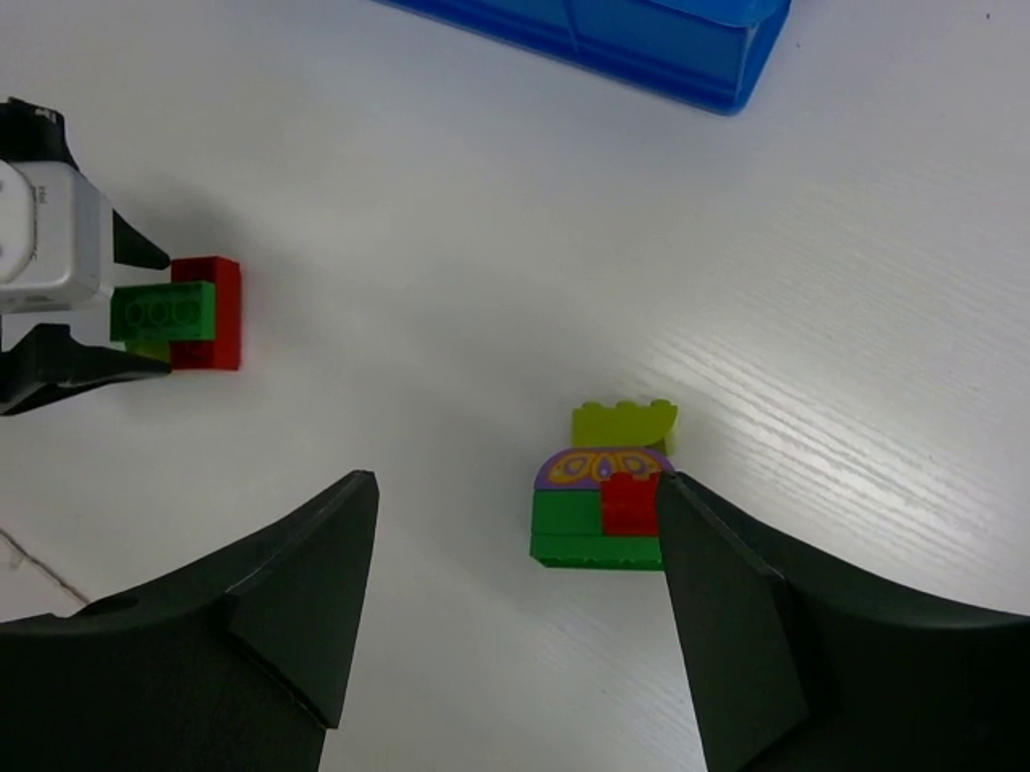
Q: To get to the blue tray seen at (699, 52) in this view, which way must the green brick seen at (152, 312) slide, left or right?
A: right
Q: Is the green brick seen at (152, 312) narrow enough to be grasped by fingers that can open only to 0.041 m?
A: yes
